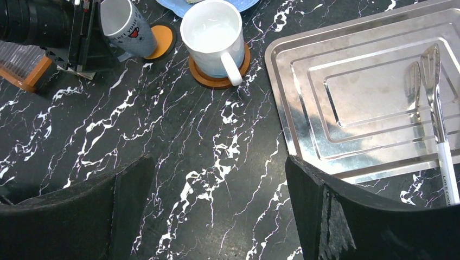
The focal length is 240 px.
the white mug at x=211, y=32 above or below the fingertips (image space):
above
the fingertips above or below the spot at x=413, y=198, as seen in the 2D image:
above
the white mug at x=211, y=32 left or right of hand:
left
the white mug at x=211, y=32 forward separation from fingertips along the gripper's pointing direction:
24.2 centimeters
